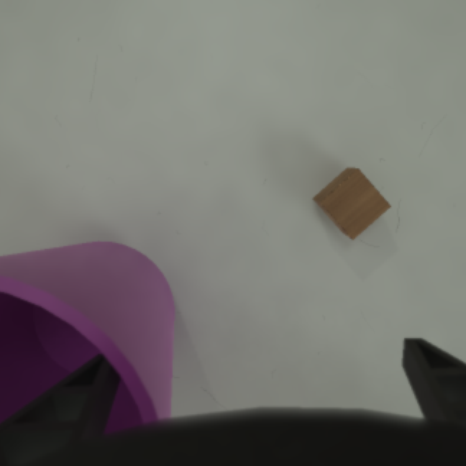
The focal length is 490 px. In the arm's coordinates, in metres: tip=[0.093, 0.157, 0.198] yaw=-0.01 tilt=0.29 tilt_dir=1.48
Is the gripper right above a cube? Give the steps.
Cube: at (351, 202)
Going straight down, the gripper lands at: (249, 261)
Gap right in the picture ≈ 0.039 m
Gap up in the picture ≈ 0.023 m
Picture right, in the arm's axes = (cos(yaw), sin(yaw)) = (cos(-0.01), sin(-0.01)) = (1.000, -0.010)
Picture up, in the arm's axes = (-sin(yaw), cos(yaw)) = (0.010, 1.000)
Move = gap right × picture right + gap up × picture up = 0.039 × (1.000, -0.010) + 0.023 × (0.010, 1.000) = (0.039, 0.023) m
New position = tip + move = (0.093, 0.157) + (0.039, 0.023) = (0.132, 0.180) m
Distance to move = √(0.039² + 0.023²) = 0.045 m
Lined up (within 0.02 m)? 0.045 ≥ 0.02, so no
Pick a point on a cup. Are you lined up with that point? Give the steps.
Cup: at (19, 345)
Going straight down, the gripper lands at: (249, 261)
Gap right in the picture ≈ -0.088 m
Gap up in the picture ≈ -0.024 m
Picture right, in the arm's axes = (cos(yaw), sin(yaw)) = (cos(-0.01), sin(-0.01)) = (1.000, -0.010)
Picture up, in the arm's axes = (-sin(yaw), cos(yaw)) = (0.010, 1.000)
Move = gap right × picture right + gap up × picture up = -0.088 × (1.000, -0.010) + (-0.024) × (0.010, 1.000) = (-0.088, -0.023) m
New position = tip + move = (0.093, 0.157) + (-0.088, -0.023) = (0.005, 0.134) m
Distance to move = √((-0.088)² + (-0.023)²) = 0.091 m
Lined up (within 0.02 m)? 0.091 ≥ 0.02, so no
